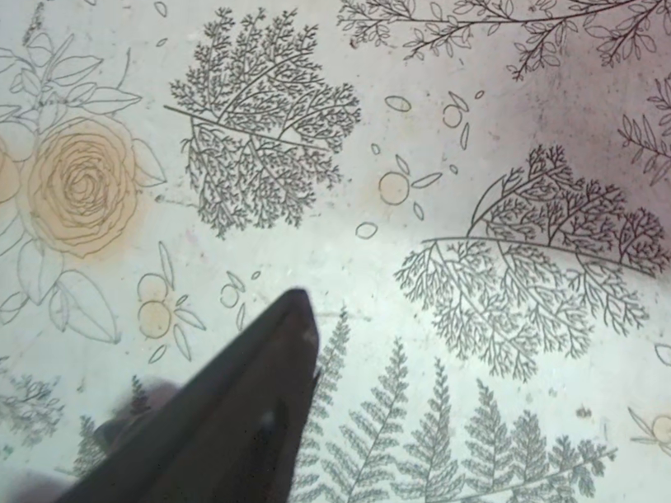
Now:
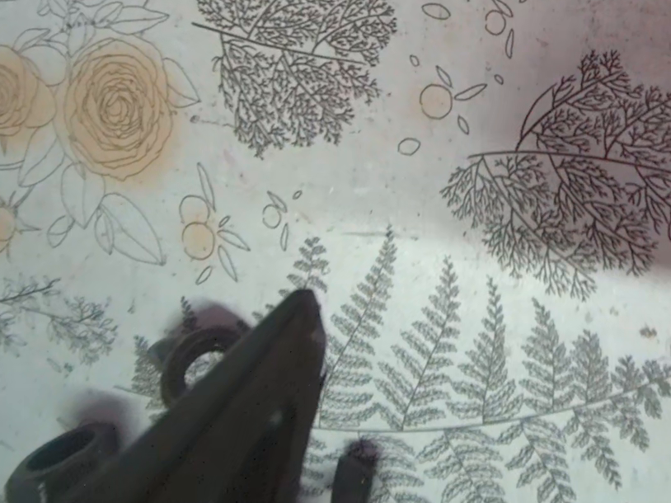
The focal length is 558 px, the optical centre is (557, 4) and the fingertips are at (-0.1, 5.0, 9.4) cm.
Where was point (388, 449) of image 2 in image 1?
out of view
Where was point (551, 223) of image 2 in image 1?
[497, 307]
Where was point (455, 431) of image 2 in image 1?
out of view
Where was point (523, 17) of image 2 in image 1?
[478, 112]
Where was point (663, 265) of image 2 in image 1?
[598, 348]
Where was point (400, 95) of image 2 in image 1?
[360, 181]
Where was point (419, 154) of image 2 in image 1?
[375, 238]
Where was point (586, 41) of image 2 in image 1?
[534, 136]
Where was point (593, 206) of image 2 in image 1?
[536, 291]
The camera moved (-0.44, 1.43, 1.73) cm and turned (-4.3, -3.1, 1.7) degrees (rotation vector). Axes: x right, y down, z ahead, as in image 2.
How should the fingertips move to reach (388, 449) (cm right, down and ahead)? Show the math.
Same point in image 1: out of view, so can't triangulate
Estimated depth ≈ 15.1 cm
Right of the camera ≈ -4.6 cm
Down from the camera ≈ 11.3 cm
Offset = (right, down, depth) − fingertips = (-4.6, 11.3, 15.1) − (-0.1, 5.0, 9.4) = (-4.5, 6.3, 5.7) cm
If I closed now, would that point be between the fingertips? no
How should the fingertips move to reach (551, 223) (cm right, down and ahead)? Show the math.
Same point in image 1: (497, 307)
Lens distortion: small, but non-square pixels can throw off triangulation
Estimated depth ≈ 14.5 cm
Right of the camera ≈ -0.1 cm
Down from the camera ≈ 5.4 cm
Offset = (right, down, depth) − fingertips = (-0.1, 5.4, 14.5) − (-0.1, 5.0, 9.4) = (0.0, 0.4, 5.1) cm
If I closed now, would that point be between the fingertips? no
